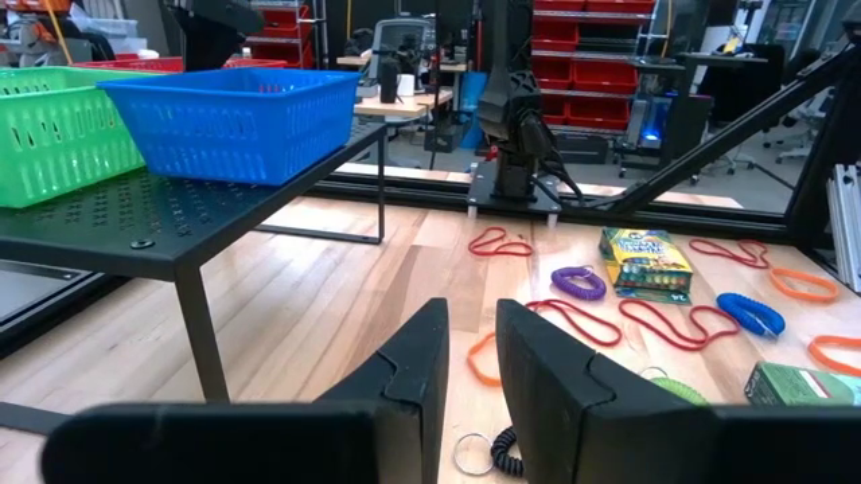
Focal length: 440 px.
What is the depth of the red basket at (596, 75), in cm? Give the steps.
Real size ~ 55.6 cm
Edges: (571, 75), (636, 78)
Size in the image = sqrt((636 - 571)**2 + (78 - 75)**2) = 65 px
Depth = focal length * real size / size in the image = 440 * 55.6 / 65 = 376.4 cm
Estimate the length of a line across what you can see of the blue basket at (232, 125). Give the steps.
Real size ~ 15.0 cm
Edges: (124, 121), (350, 130)
Size in the image = sqrt((350 - 124)**2 + (130 - 121)**2) = 226 px
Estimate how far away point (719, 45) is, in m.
3.42
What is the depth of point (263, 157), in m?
0.25
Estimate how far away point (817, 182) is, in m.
0.51
